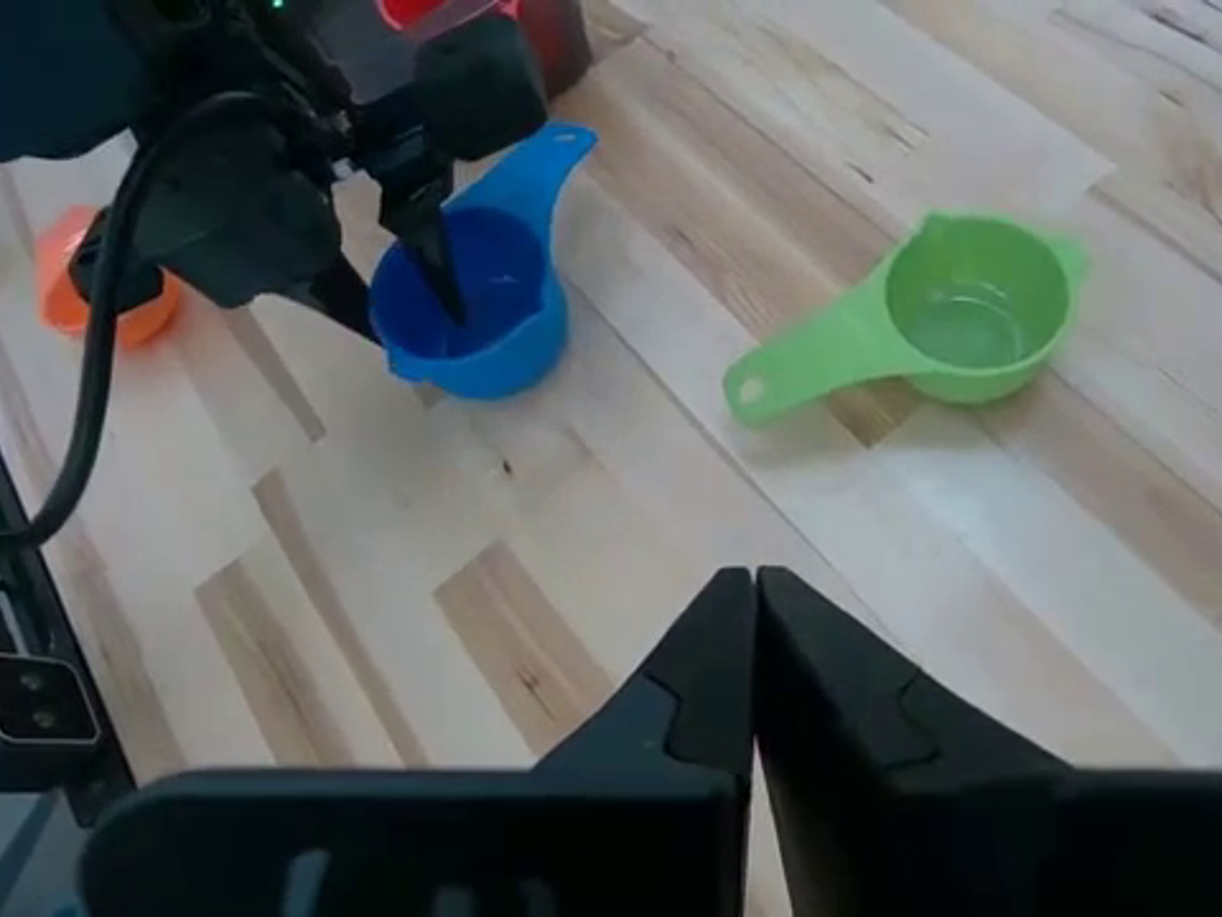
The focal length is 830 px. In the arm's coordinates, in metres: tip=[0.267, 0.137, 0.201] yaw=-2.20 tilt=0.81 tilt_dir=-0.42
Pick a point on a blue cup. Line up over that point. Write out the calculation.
Blue cup: at (482, 357)
Where the gripper would land: (834, 745)
Gap right in the image ≈ -0.127 m
Gap up in the image ≈ 0.145 m
Image right, in the arm's axes = (cos(yaw), sin(yaw)) = (cos(-2.20), sin(-2.20)) = (-0.589, -0.808)
Image up, in the arm's axes = (-sin(yaw), cos(yaw)) = (0.808, -0.589)
Move = gap right × image right + gap up × image up = -0.127 × (-0.589, -0.808) + 0.145 × (0.808, -0.589) = (0.192, 0.017) m
New position = tip + move = (0.267, 0.137) + (0.192, 0.017) = (0.459, 0.154) m
Distance to move = √(0.192² + 0.017²) = 0.193 m
Lined up already (within 0.02 m)? 0.193 ≥ 0.02, so no
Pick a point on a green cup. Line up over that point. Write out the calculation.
Green cup: at (953, 319)
Where the gripper would land: (834, 745)
Gap right in the image ≈ 0.062 m
Gap up in the image ≈ 0.166 m
Image right, in the arm's axes = (cos(yaw), sin(yaw)) = (cos(-2.20), sin(-2.20)) = (-0.589, -0.808)
Image up, in the arm's axes = (-sin(yaw), cos(yaw)) = (0.808, -0.589)
Move = gap right × image right + gap up × image up = 0.062 × (-0.589, -0.808) + 0.166 × (0.808, -0.589) = (0.098, -0.148) m
New position = tip + move = (0.267, 0.137) + (0.098, -0.148) = (0.365, -0.011) m
Distance to move = √(0.098² + (-0.148)²) = 0.178 m
Lined up already (within 0.02 m)? 0.178 ≥ 0.02, so no
